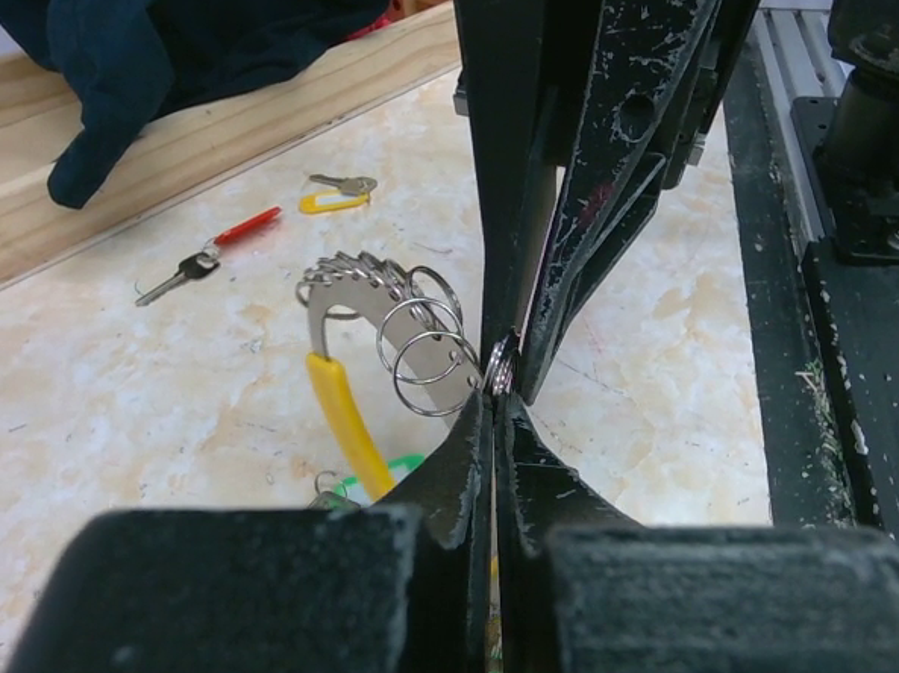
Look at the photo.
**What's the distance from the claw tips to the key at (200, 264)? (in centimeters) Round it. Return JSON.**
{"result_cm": 30}

